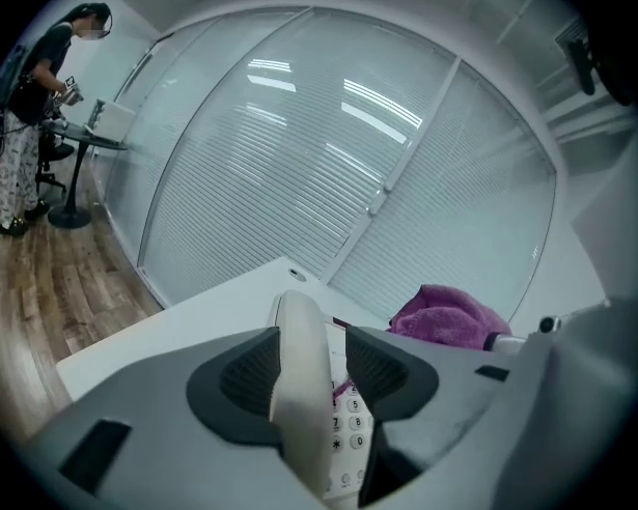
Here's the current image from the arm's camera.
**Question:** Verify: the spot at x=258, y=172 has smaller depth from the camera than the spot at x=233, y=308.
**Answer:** No.

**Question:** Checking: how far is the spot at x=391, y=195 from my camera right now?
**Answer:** Close to 55.5 cm.

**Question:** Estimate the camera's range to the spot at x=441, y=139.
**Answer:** 49.3 cm or so.

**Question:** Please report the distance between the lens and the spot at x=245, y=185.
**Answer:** The spot at x=245, y=185 sits about 59.7 cm away.

